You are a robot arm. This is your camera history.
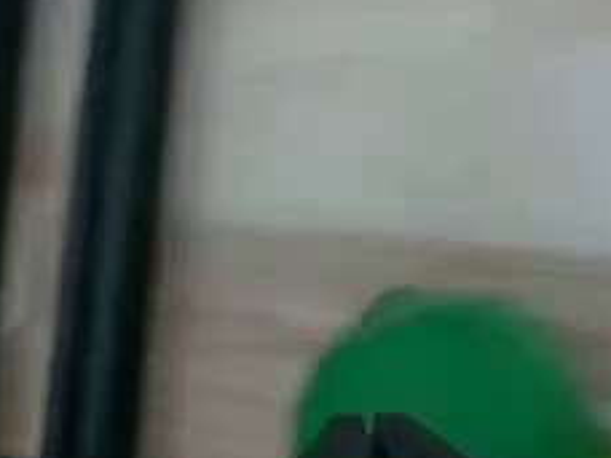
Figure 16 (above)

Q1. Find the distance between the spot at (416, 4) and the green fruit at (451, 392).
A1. ~114mm

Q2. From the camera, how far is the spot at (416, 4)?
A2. ~236mm

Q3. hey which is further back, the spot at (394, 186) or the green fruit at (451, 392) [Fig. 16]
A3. the spot at (394, 186)

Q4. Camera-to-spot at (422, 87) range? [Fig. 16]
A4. ~232mm

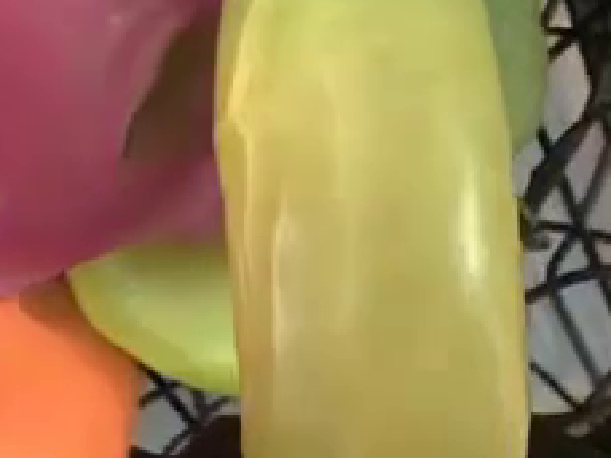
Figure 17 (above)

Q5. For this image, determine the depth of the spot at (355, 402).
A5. ~83mm

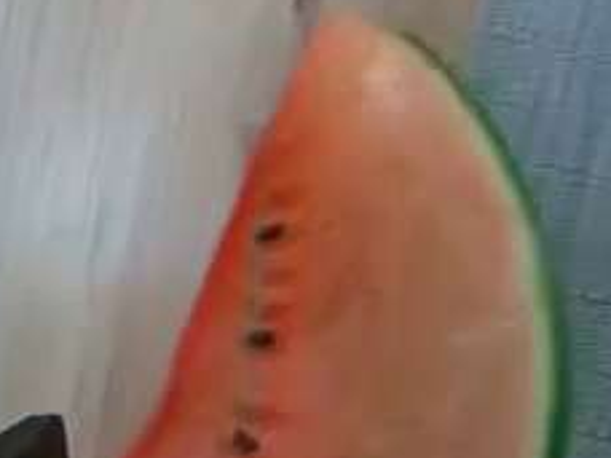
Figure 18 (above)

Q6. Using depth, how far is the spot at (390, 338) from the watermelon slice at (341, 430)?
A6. ~15mm

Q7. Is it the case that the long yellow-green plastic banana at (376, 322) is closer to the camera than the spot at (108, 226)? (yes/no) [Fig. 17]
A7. yes

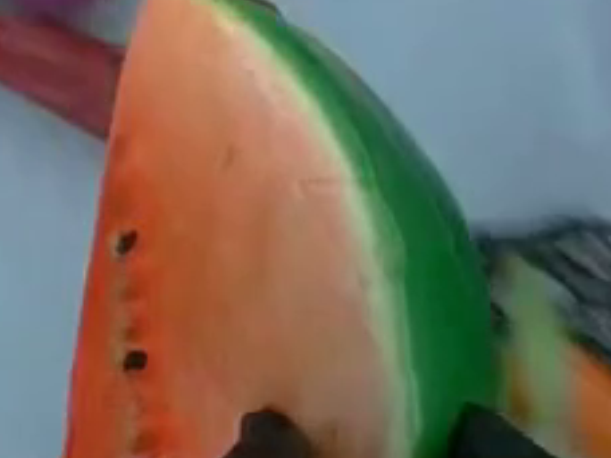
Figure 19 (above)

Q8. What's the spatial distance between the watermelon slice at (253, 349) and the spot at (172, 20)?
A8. ~46mm

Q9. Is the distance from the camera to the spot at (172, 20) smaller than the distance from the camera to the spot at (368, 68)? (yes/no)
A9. yes

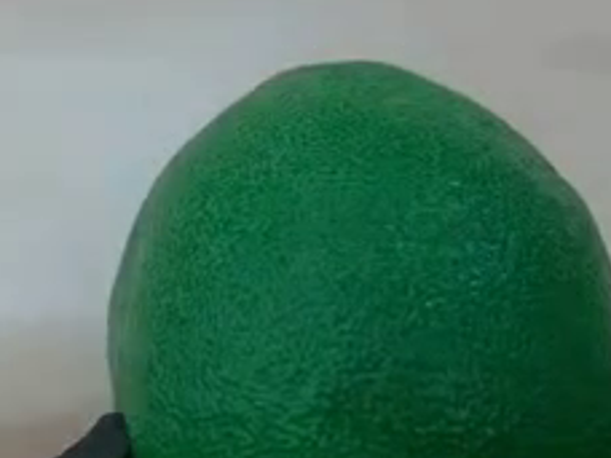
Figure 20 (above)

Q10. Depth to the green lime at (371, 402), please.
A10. ~82mm

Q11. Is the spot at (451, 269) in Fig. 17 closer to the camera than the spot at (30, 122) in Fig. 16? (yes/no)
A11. yes

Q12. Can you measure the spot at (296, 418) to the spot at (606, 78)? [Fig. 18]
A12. ~85mm

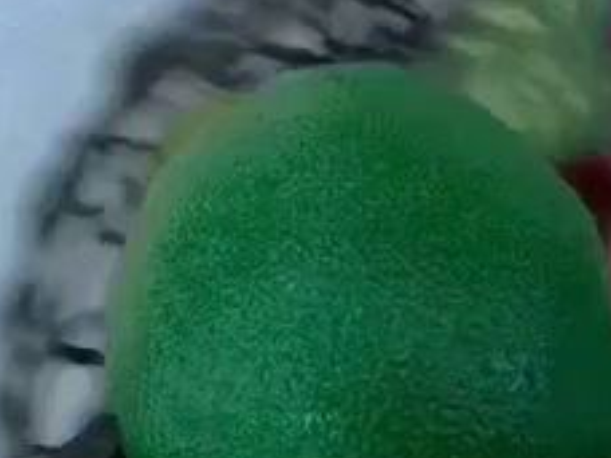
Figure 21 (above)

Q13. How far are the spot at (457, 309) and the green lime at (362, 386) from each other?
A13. ~12mm

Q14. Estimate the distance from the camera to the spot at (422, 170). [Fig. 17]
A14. ~82mm

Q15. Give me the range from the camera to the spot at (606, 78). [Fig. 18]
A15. ~160mm

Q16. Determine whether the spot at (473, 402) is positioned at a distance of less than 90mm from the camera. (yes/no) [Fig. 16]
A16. no

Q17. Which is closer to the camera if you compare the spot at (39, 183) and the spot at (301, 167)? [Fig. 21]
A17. the spot at (301, 167)

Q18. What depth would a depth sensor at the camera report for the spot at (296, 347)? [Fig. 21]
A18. ~85mm

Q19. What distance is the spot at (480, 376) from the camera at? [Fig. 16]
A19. ~168mm

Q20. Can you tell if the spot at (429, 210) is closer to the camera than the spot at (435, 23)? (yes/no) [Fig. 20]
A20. yes

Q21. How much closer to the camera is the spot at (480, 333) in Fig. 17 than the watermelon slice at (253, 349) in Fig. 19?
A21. 22mm

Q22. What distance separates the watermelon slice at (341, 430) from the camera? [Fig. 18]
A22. ~125mm

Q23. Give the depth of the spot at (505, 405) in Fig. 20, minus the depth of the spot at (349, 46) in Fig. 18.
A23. -56mm

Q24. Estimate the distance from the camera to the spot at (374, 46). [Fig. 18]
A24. ~137mm

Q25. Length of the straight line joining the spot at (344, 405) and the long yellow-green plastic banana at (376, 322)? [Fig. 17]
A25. ~9mm

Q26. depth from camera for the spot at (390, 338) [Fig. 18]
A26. ~124mm

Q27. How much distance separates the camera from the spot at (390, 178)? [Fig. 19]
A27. ~101mm

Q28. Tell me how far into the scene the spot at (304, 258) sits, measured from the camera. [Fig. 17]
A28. ~83mm

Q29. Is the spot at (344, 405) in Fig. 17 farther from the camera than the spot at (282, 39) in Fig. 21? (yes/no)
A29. no

